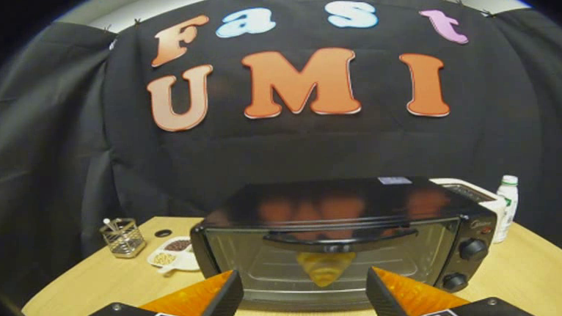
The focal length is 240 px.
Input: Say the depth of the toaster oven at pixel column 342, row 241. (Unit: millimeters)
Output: 200
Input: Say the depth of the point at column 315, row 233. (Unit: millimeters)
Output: 217
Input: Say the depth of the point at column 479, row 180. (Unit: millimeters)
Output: 647
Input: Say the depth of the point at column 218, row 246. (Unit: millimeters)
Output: 249
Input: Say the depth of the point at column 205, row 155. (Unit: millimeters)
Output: 860
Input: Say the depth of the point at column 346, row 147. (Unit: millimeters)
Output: 756
